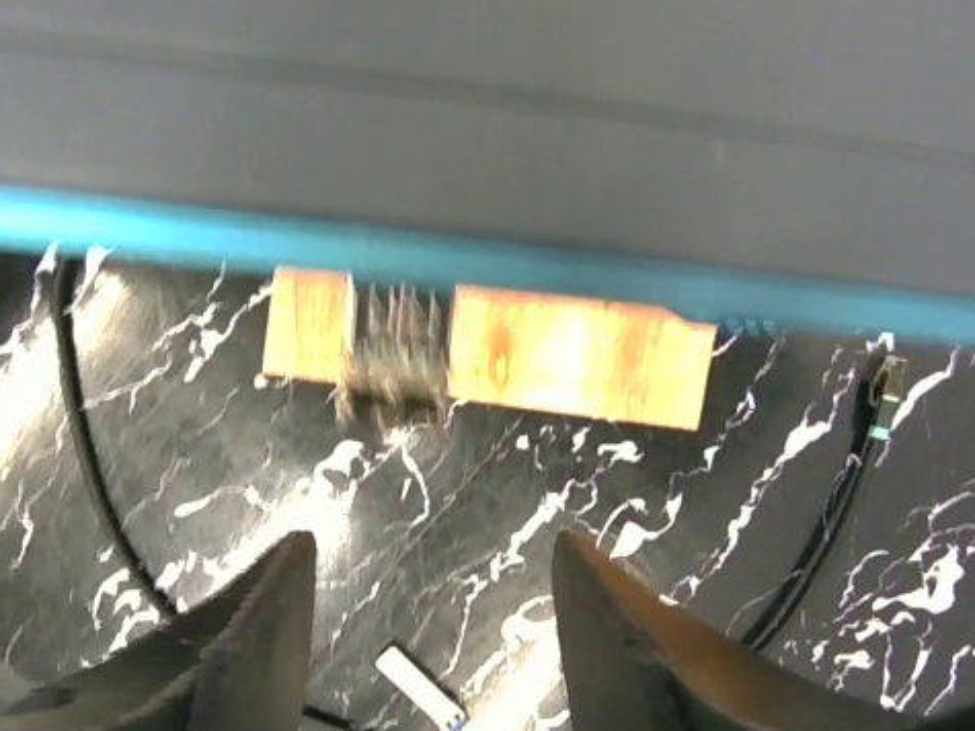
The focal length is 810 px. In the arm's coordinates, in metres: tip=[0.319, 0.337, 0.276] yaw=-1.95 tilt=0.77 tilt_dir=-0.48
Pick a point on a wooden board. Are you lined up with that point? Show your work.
Wooden board: at (596, 360)
Where the gripper would land if it went straight down: (388, 423)
Error right in the picture ≈ 0.104 m
Error up in the picture ≈ 0.032 m
Picture right, in the arm's axes = (cos(yaw), sin(yaw)) = (cos(-1.95), sin(-1.95)) = (-0.370, -0.929)
Picture up, in the arm's axes = (-sin(yaw), cos(yaw)) = (0.929, -0.370)
Move = error right × picture right + error up × picture up = 0.104 × (-0.370, -0.929) + 0.032 × (0.929, -0.370) = (-0.009, -0.108) m
New position = tip + move = (0.319, 0.337) + (-0.009, -0.108) = (0.310, 0.229) m
Distance to move = √((-0.009)² + (-0.108)²) = 0.108 m
Lined up (within 0.02 m)? 0.108 ≥ 0.02, so no
